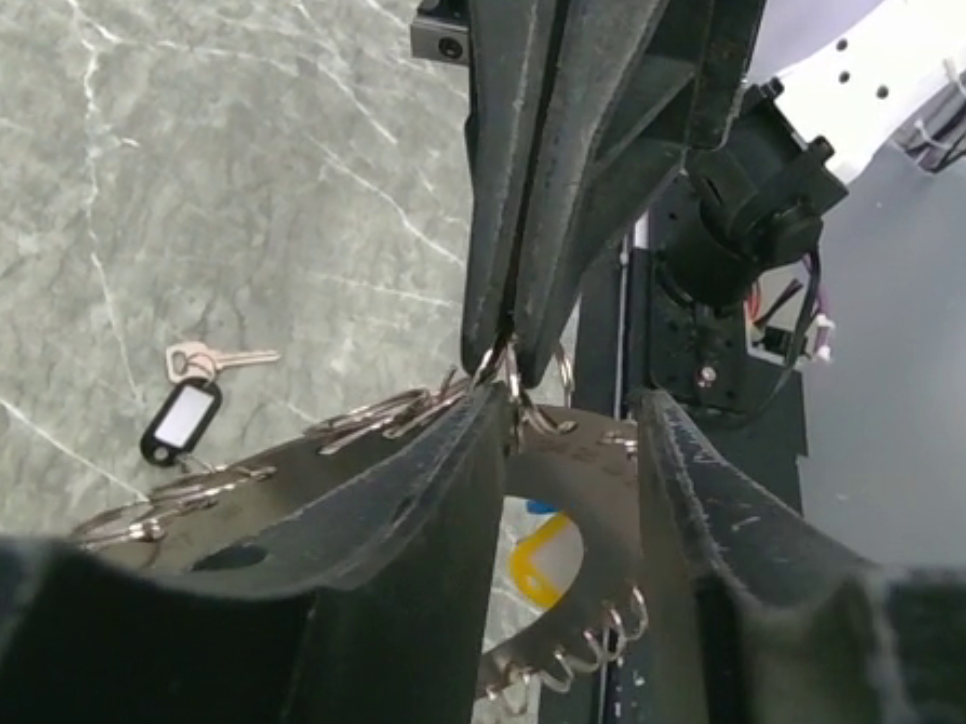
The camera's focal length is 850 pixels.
Which way should the small silver key at pixel column 189, row 355 slide to reach the nearer side edge of the photo, left or right? -> Left
If a tool sits on the right side of the small silver key at pixel column 189, row 355 in the camera's view and pushes it sideways, will the small silver key at pixel column 189, row 355 move away from the gripper? -> Yes
